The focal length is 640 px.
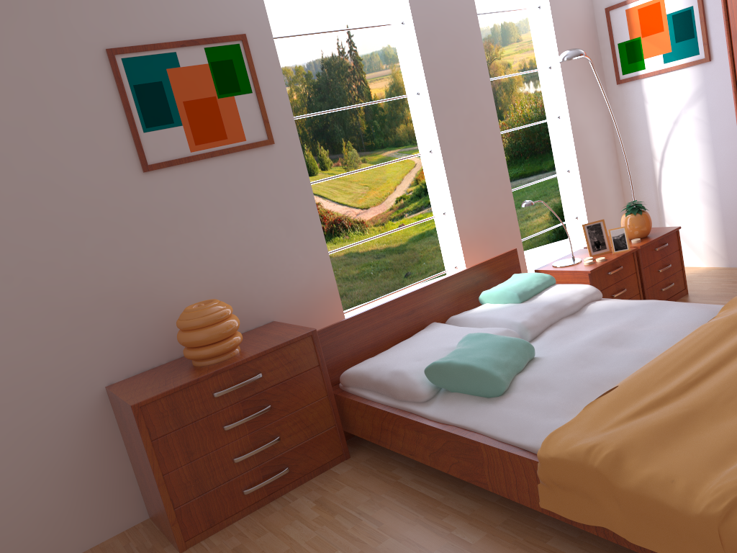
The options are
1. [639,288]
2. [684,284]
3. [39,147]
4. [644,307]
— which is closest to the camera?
[39,147]

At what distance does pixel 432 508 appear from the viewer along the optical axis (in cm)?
233

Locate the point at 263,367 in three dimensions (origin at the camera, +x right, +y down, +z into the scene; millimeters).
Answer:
(-432, 375, 2632)

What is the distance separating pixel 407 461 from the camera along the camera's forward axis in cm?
272

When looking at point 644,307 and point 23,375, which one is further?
point 644,307

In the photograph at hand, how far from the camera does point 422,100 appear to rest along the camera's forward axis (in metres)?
3.67

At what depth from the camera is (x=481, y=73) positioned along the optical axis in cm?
384

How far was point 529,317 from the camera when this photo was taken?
2971mm

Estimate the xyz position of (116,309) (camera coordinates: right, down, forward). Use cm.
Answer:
(-106, 14, 269)

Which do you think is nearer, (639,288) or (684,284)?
(639,288)

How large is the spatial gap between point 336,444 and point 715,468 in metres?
1.61

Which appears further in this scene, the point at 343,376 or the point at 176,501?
the point at 343,376

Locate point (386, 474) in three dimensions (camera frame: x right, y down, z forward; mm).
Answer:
(76, 824, 2653)

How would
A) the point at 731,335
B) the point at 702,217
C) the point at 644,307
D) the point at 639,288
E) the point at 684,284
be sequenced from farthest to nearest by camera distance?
1. the point at 702,217
2. the point at 684,284
3. the point at 639,288
4. the point at 644,307
5. the point at 731,335

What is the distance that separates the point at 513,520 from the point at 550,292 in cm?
138

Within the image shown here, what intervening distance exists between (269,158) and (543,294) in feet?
5.00

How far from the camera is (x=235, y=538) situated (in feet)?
8.05

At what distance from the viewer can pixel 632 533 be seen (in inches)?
67.2

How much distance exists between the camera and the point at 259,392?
262 centimetres

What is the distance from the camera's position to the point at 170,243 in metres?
2.81

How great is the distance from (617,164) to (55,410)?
12.9 feet

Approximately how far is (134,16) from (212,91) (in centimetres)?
43

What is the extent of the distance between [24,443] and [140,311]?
0.67m
